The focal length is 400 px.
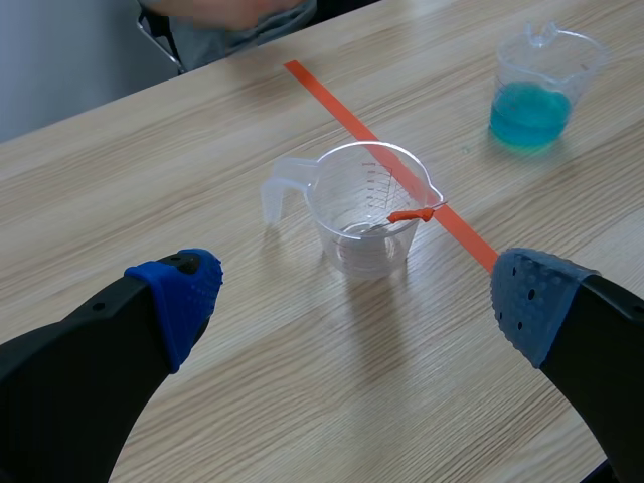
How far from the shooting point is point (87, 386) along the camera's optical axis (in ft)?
0.236

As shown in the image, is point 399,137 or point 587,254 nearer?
point 587,254

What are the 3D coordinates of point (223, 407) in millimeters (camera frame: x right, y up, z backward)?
(-75, -117, -292)

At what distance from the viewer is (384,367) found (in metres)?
0.302

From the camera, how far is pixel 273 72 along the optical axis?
1.691 ft

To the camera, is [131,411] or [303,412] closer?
[131,411]

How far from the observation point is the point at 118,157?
445 millimetres

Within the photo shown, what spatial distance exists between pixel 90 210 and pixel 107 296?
378 mm

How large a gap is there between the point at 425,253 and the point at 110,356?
308mm

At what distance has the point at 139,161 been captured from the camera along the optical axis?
0.439 m

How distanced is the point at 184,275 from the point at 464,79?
491 millimetres

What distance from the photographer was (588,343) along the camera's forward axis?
0.083 metres

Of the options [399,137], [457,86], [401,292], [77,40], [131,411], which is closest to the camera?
[131,411]

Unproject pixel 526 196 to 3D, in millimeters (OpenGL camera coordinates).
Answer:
(197, 52, -385)

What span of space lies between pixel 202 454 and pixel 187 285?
227 millimetres

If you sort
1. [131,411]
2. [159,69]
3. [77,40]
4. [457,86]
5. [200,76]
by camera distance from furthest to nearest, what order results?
[159,69], [77,40], [200,76], [457,86], [131,411]

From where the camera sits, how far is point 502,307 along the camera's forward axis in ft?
0.369

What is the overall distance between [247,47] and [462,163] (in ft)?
1.844

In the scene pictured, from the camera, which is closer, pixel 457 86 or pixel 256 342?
pixel 256 342

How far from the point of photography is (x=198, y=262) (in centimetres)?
10.5

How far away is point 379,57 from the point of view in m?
0.521

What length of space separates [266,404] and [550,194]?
1.073 ft

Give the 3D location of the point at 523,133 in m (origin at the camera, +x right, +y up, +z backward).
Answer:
(0.203, 0.119, -0.402)
